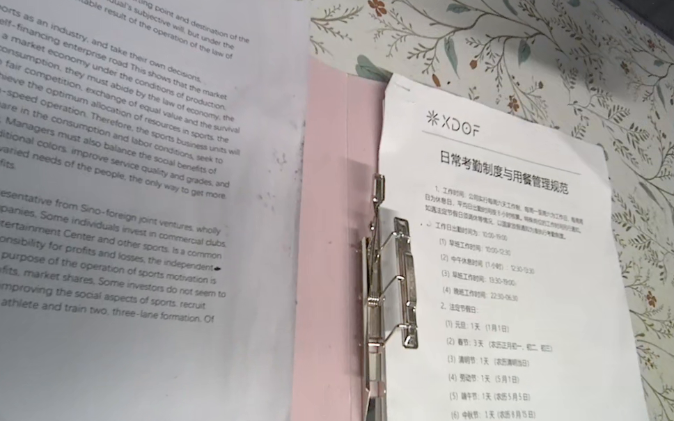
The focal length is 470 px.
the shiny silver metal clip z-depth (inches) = 9.8
